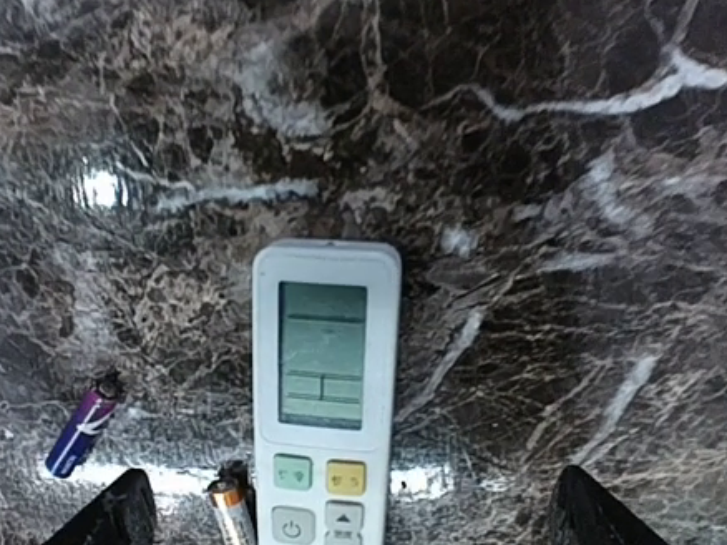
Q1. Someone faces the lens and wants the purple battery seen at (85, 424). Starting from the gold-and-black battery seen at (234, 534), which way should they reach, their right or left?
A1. right

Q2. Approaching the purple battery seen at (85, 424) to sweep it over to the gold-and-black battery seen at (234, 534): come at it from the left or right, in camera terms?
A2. left

